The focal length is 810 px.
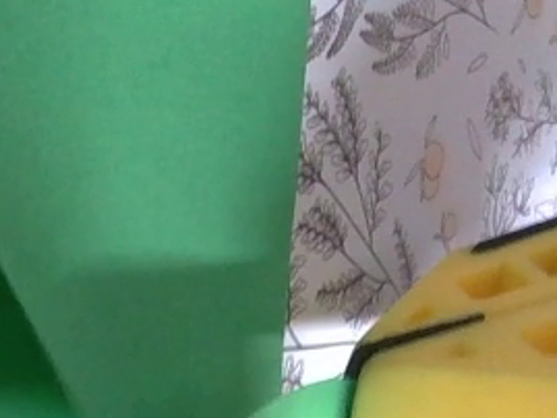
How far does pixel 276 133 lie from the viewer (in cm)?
14.2

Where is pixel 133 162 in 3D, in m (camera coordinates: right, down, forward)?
(-0.021, -0.007, 0.114)

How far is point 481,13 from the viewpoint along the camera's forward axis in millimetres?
204

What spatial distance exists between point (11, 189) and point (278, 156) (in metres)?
0.057

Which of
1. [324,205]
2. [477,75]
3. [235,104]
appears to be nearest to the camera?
[235,104]

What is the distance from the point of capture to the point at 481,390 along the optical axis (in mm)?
113

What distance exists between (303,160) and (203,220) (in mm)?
29

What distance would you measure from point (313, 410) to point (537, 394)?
52 mm

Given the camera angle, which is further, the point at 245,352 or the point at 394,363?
the point at 245,352

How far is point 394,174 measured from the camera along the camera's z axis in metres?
0.178

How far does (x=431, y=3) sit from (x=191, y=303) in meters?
0.094

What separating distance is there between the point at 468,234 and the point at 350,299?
0.056m

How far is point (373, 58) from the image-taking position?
166 mm

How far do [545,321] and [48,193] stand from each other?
74 mm

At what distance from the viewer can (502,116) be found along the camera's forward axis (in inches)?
8.71

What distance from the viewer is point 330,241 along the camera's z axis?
0.528 feet

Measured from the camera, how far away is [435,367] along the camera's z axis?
117 mm

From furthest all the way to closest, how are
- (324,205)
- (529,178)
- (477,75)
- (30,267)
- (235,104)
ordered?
(529,178), (477,75), (324,205), (235,104), (30,267)

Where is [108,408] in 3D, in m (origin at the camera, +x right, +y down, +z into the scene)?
(-0.025, 0.029, 0.115)

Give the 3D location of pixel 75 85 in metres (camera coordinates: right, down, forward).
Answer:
(-0.027, -0.016, 0.104)

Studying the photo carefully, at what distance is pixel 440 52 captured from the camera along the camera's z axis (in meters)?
0.188

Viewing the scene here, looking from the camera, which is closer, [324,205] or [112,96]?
[112,96]
